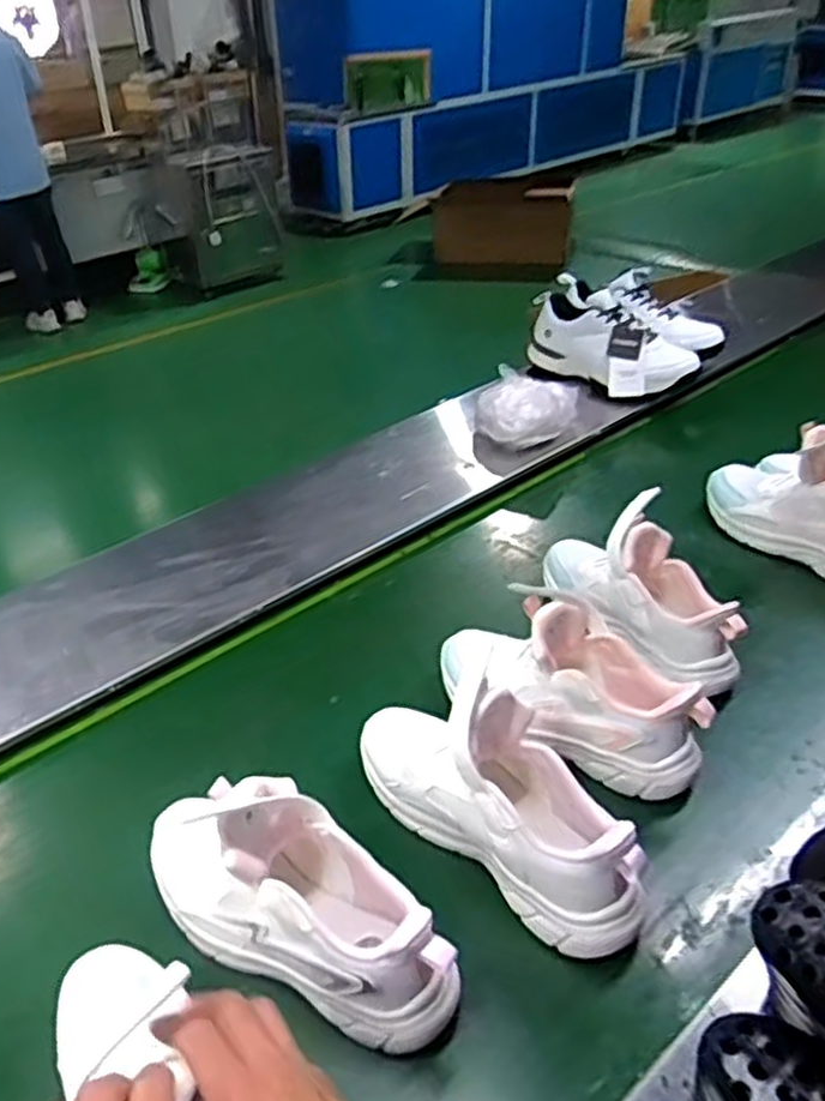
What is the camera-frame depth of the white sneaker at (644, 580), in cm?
87.7
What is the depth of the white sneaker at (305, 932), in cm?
60.9
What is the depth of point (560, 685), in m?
0.72
